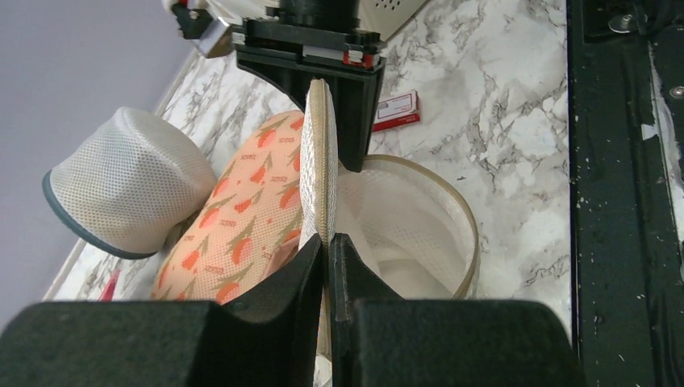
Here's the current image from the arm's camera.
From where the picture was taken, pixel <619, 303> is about 25 cm away.
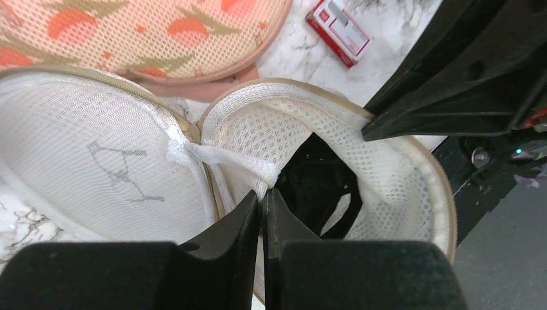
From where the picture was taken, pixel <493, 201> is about 38 cm away.
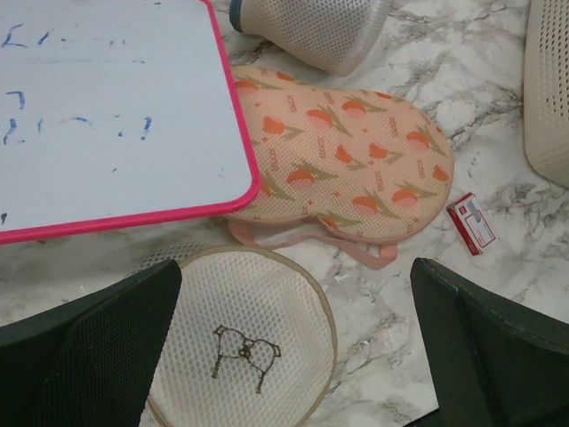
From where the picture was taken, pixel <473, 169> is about 50 cm away.
